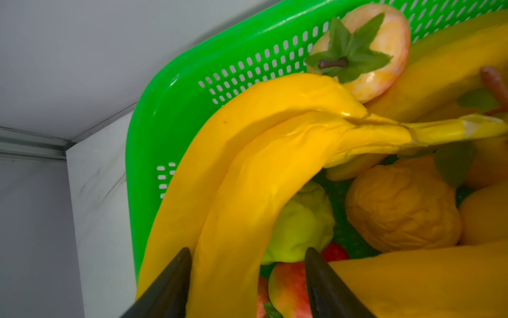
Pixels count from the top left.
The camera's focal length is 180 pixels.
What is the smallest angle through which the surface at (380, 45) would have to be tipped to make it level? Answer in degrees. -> Roughly 24°.
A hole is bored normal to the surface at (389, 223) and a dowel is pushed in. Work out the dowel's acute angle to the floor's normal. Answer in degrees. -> Roughly 29°.
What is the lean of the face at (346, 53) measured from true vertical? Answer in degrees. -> Roughly 56°.
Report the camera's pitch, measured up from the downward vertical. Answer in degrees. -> Roughly 17°.
